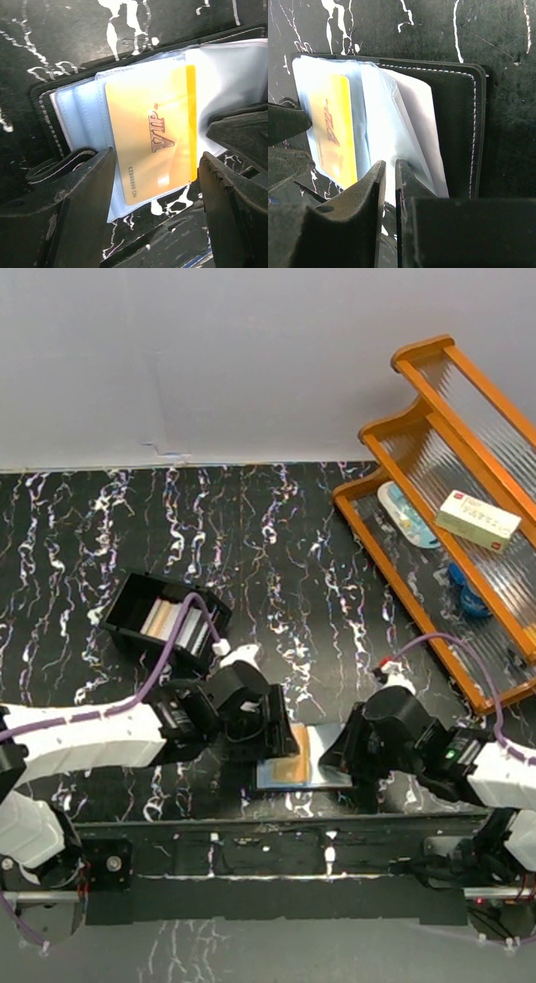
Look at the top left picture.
Input: How far forward of the tool tip is the gold VIP card seen at 152,135, along the tool axis?
Output: 1.5 centimeters
